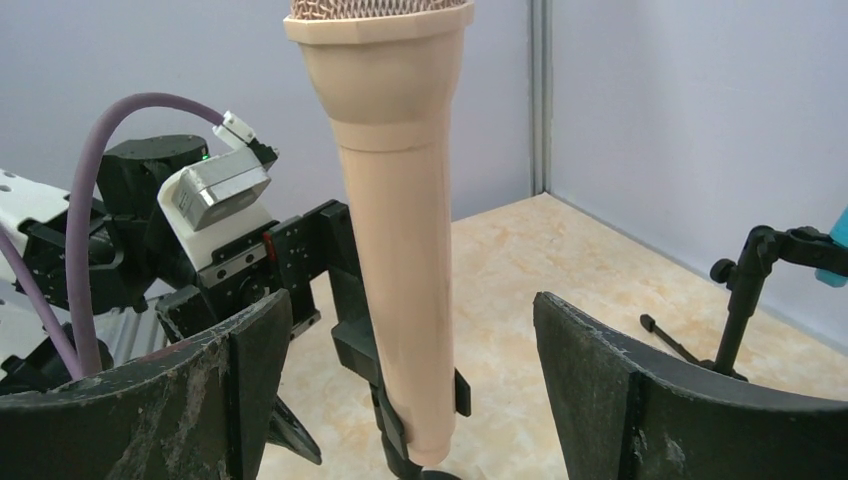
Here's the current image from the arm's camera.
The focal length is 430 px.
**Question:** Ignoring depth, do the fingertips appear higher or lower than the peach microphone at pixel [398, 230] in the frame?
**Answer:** The fingertips are lower in the frame.

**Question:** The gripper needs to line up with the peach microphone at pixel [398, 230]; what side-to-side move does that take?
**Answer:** Roughly 4 mm left for the peach microphone at pixel [398, 230].

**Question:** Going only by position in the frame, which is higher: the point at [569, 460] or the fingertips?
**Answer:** In the frame, the fingertips appear higher than the point at [569, 460].

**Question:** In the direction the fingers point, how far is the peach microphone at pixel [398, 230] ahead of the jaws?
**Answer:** Estimated 9 mm.

